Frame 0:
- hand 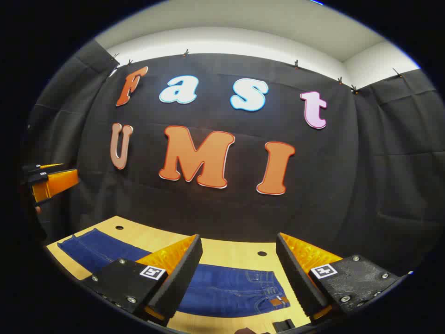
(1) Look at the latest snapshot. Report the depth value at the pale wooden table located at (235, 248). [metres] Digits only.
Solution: 0.687
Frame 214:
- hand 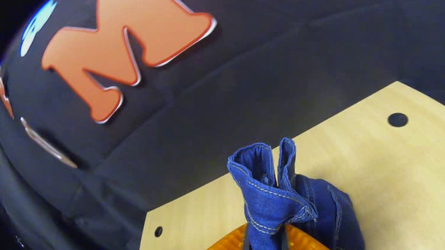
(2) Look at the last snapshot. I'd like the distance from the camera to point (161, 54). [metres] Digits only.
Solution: 0.341
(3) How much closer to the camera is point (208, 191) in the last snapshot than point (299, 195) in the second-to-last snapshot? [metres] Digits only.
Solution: 0.351
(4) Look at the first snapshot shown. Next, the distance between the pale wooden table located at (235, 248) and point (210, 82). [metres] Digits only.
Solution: 1.072
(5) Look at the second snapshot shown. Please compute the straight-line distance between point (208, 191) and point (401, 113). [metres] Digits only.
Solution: 0.427
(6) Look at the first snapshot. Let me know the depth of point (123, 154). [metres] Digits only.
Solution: 0.724
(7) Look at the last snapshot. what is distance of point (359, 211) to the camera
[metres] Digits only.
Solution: 0.159
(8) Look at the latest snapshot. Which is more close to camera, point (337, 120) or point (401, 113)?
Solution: point (401, 113)
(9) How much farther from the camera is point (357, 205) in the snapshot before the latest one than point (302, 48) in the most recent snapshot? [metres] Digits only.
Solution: 0.317
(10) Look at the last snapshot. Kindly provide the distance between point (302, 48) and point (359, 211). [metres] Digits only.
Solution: 0.351
